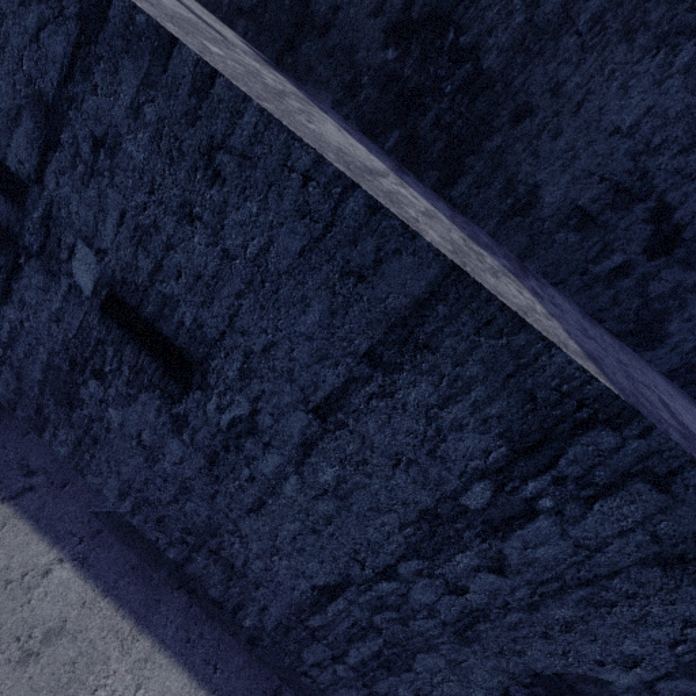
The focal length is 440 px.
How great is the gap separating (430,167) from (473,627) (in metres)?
3.86

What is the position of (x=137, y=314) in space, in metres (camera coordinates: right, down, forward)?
(-1.44, -0.22, 2.87)

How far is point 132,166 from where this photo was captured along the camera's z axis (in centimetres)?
252

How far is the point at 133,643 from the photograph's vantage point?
3700 millimetres

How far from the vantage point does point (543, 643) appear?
2.75 m

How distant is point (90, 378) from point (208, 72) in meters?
2.31

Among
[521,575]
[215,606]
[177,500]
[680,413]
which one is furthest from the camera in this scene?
[215,606]

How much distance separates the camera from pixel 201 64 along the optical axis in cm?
222

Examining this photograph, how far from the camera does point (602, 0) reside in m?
3.60

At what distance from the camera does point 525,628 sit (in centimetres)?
275

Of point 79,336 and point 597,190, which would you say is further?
point 597,190

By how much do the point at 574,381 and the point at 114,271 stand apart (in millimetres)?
2805

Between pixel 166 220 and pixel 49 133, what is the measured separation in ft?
3.13

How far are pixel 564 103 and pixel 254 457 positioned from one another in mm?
3840

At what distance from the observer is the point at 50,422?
354 cm

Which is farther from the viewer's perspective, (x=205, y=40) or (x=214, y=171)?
(x=205, y=40)

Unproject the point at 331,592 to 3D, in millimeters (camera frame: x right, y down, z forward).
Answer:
(-135, 1816, 3170)

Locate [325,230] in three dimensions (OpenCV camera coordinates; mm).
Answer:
(-127, -616, 2312)

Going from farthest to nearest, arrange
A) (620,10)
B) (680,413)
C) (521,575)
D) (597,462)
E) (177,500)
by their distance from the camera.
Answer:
(620,10) > (177,500) > (680,413) > (521,575) > (597,462)

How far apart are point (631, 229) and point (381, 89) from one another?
8.47ft

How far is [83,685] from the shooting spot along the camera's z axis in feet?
10.8

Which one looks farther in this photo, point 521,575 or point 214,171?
point 521,575

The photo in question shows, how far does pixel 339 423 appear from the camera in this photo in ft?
8.77
